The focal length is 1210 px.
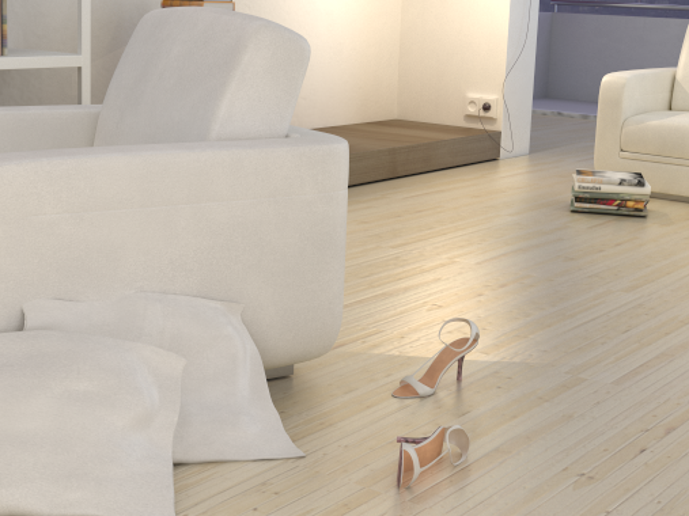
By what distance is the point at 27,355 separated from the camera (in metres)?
2.25

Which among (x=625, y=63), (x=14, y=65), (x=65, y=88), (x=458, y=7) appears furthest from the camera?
(x=625, y=63)

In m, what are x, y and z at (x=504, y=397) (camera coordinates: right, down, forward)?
(0.37, 0.32, 2.82)

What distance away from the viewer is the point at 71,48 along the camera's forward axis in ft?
16.5

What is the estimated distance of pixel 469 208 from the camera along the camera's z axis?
17.1 ft

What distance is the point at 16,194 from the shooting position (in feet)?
7.53

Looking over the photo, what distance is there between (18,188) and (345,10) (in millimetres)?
4467

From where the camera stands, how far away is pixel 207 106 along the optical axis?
270 centimetres

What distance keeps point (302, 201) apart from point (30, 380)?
760 millimetres

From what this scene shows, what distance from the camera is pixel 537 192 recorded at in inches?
225

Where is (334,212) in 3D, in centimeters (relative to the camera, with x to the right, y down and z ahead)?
(-2, -10, 274)

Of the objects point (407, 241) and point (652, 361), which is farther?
point (407, 241)

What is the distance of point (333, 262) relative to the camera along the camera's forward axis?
2.77m

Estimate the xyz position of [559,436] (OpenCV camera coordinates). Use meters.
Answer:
(0.46, 0.38, 2.58)

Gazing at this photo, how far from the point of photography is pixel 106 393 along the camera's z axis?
222cm

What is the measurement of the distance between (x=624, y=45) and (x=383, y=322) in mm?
7317

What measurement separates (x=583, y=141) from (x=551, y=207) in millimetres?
2554

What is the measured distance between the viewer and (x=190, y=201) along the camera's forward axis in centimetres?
251

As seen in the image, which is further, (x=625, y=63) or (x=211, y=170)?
(x=625, y=63)

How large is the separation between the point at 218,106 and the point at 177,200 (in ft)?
0.96

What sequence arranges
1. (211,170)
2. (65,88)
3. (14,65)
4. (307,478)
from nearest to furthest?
1. (307,478)
2. (211,170)
3. (14,65)
4. (65,88)

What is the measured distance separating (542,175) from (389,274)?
8.17 feet

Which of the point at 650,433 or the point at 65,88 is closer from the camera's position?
the point at 650,433
